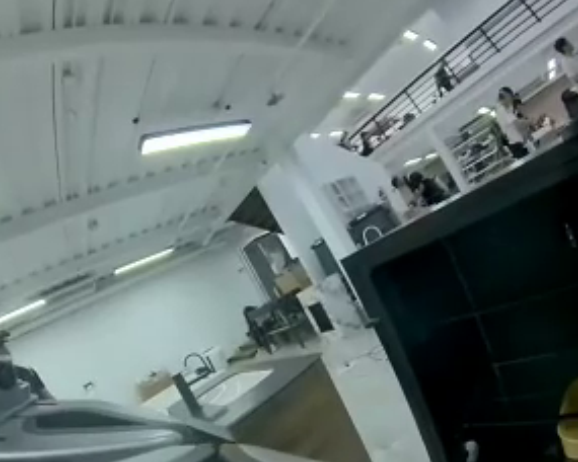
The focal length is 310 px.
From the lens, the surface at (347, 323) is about 3564 millimetres away.
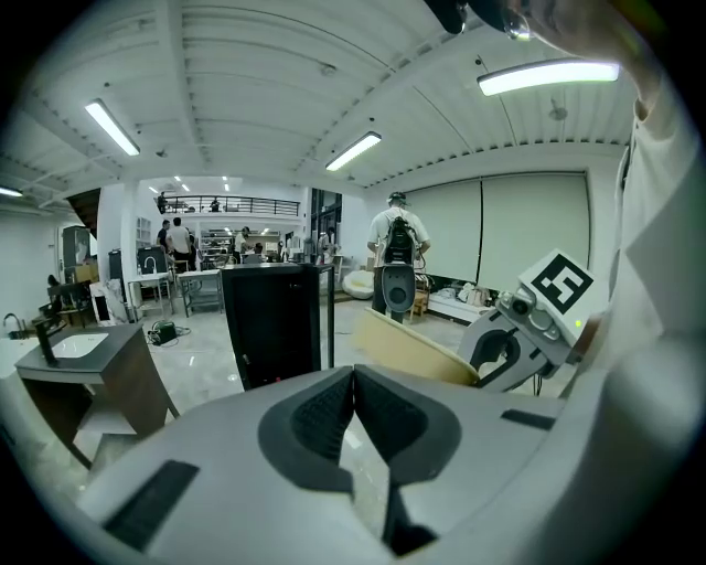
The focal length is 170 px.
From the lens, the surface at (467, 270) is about 2591 millimetres away.
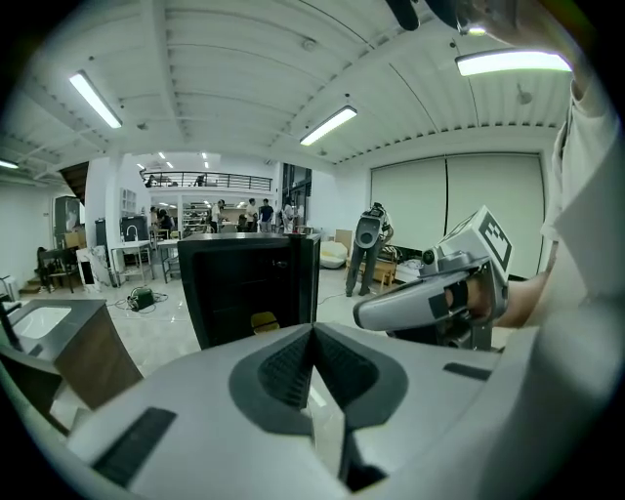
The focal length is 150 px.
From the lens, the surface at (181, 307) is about 1479 millimetres away.
